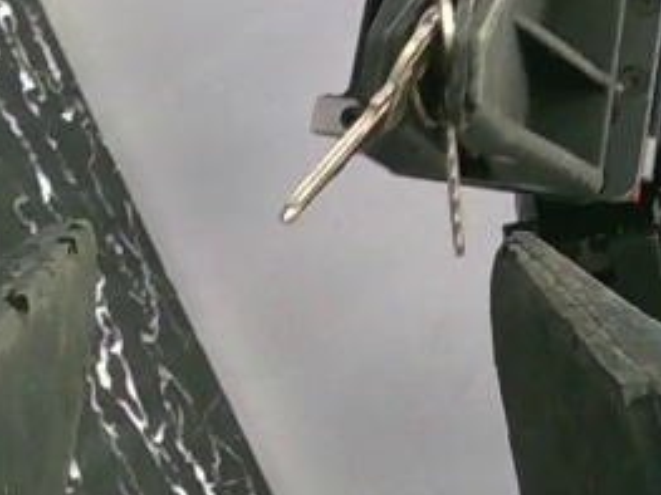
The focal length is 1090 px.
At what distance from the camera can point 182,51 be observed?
981 millimetres

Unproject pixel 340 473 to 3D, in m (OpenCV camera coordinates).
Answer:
(0.008, 0.188, 0.944)

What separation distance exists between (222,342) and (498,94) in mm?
797

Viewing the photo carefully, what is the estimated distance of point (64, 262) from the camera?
0.131 m

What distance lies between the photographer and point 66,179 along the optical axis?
2.956ft

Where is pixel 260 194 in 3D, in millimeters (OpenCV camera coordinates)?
(-62, -48, 957)

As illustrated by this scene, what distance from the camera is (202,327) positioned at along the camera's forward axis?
0.966m

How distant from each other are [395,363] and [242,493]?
0.532 feet

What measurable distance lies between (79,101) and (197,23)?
12.8 centimetres

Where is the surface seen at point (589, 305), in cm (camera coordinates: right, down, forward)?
(2.7, 0.6, 11.5)

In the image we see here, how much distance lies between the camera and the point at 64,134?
92.9 centimetres

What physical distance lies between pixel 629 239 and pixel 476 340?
56.2 centimetres

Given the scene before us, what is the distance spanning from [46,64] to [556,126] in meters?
0.802

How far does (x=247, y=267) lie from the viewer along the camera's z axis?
0.966 m

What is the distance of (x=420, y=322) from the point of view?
35.62 inches

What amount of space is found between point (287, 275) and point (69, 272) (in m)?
0.820

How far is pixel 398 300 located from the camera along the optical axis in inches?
35.89

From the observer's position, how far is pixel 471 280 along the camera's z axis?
0.885 metres
